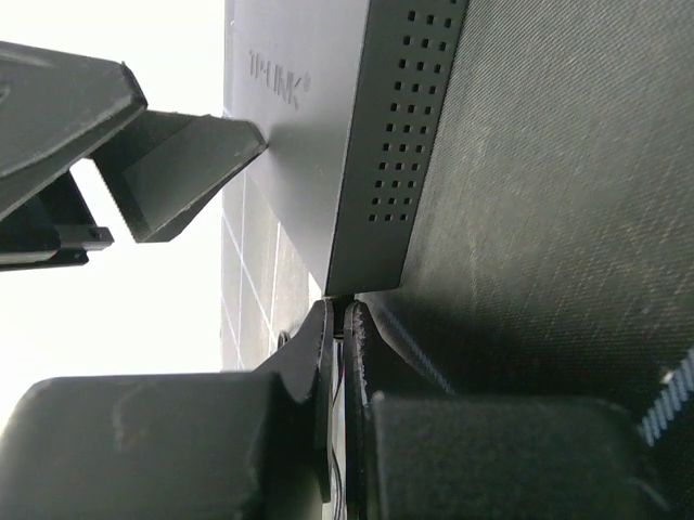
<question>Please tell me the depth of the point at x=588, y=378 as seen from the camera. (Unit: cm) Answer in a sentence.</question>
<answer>Looking through the camera, the point at x=588, y=378 is about 7.6 cm away.</answer>
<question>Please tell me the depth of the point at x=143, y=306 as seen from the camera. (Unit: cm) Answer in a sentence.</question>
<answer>Looking through the camera, the point at x=143, y=306 is about 54.7 cm away.</answer>
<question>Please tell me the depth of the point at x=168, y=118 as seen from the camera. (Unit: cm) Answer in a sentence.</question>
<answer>Looking through the camera, the point at x=168, y=118 is about 18.0 cm away.</answer>
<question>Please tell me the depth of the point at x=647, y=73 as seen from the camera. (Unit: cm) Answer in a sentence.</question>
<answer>Looking through the camera, the point at x=647, y=73 is about 6.4 cm away.</answer>
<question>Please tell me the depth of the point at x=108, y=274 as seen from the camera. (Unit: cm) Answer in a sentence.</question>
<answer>Looking through the camera, the point at x=108, y=274 is about 51.0 cm away.</answer>
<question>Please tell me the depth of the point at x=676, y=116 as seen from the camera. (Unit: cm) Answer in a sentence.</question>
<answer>Looking through the camera, the point at x=676, y=116 is about 6.1 cm away.</answer>
